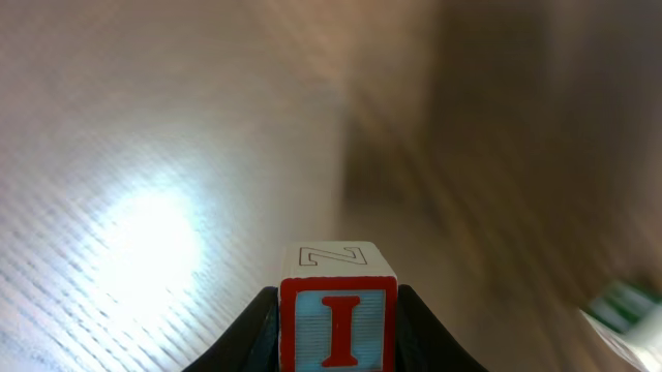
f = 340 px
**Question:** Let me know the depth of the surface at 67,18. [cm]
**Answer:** I'd say 14.5 centimeters.

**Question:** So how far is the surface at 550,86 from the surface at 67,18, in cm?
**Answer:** ~23.3 centimeters

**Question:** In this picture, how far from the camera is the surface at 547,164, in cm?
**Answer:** The camera is 18.1 centimeters from the surface at 547,164.

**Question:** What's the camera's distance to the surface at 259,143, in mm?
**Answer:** Approximately 162 millimeters.

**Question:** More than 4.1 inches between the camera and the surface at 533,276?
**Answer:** Yes

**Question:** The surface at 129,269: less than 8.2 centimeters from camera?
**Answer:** No

